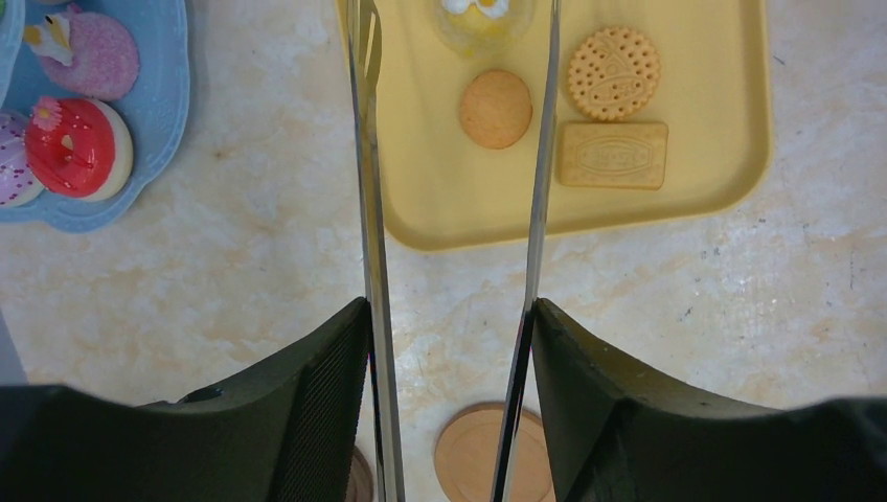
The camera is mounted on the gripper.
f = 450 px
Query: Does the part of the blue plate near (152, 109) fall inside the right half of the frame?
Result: no
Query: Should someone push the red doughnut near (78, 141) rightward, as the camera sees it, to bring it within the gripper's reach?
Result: yes
